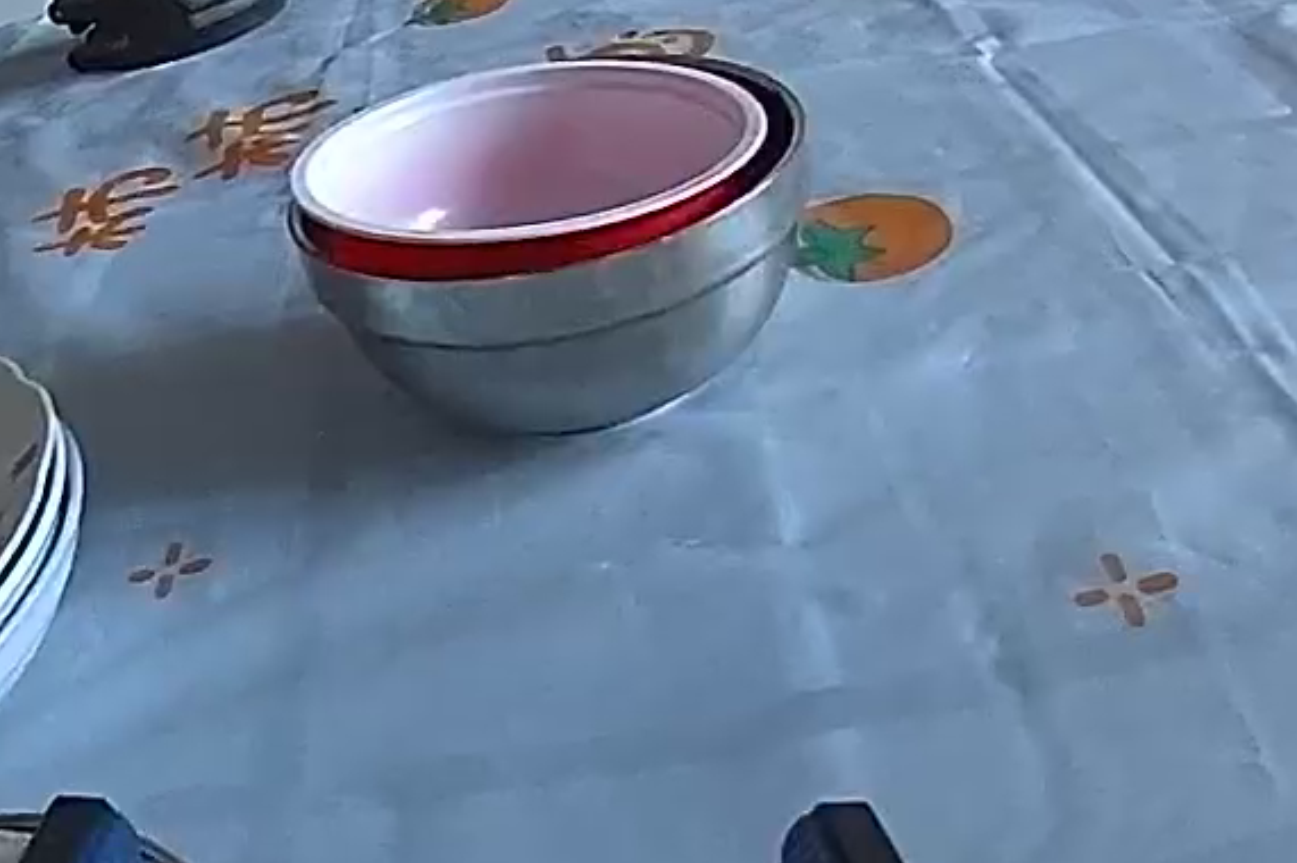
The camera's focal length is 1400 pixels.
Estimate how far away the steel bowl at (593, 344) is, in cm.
31.8
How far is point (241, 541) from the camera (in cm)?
34.0
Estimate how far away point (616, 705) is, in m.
0.27
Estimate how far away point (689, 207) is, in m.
0.29
